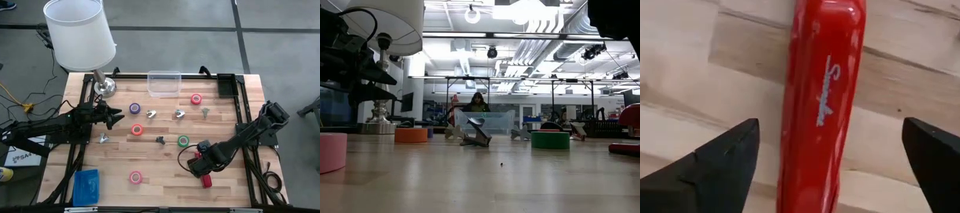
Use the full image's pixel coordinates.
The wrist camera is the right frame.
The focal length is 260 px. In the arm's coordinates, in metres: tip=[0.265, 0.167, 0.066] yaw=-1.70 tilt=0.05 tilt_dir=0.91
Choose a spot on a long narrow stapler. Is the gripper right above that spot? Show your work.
Long narrow stapler: at (819, 91)
Spot straight below the gripper: (834, 111)
Error right in the picture ~ -0.007 m
Error up in the picture ~ 0.010 m
Picture right, in the arm's axes = (cos(yaw), sin(yaw)) = (cos(-1.70), sin(-1.70)) = (-0.129, -0.992)
Picture up, in the arm's axes = (-sin(yaw), cos(yaw)) = (0.992, -0.129)
Move = error right * picture right + error up * picture up = -0.007 * (-0.129, -0.992) + 0.010 * (0.992, -0.129) = (0.011, 0.006) m
Goal = tip + move = (0.265, 0.167) + (0.011, 0.006) = (0.276, 0.173) m
Length of the move = sqrt(0.011**2 + 0.006**2) = 0.013 m
Lined up (within 0.02 m)? 0.013 < 0.02, so yes
